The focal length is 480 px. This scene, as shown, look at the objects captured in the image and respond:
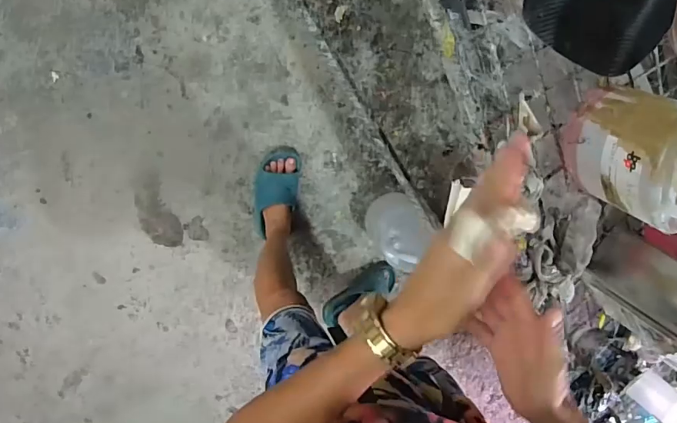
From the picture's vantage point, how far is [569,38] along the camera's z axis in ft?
1.613

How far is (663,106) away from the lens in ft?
1.380

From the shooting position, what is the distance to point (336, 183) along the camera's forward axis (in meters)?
1.286

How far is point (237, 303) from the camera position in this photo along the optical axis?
1.335 m

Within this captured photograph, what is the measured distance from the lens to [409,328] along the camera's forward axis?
1.131ft

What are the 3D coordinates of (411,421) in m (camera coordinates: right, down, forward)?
(0.063, 0.204, 0.420)

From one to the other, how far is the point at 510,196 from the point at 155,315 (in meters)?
1.216

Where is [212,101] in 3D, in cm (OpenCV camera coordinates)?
(-31.6, -26.1, 112.4)

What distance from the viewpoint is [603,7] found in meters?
0.484

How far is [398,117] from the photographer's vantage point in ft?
4.144

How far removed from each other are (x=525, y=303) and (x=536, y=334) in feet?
0.102

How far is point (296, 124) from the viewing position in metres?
1.203

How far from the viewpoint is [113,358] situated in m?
1.292

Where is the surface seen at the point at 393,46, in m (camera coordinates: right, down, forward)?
(0.139, -0.428, 1.171)

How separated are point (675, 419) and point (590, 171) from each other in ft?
2.167
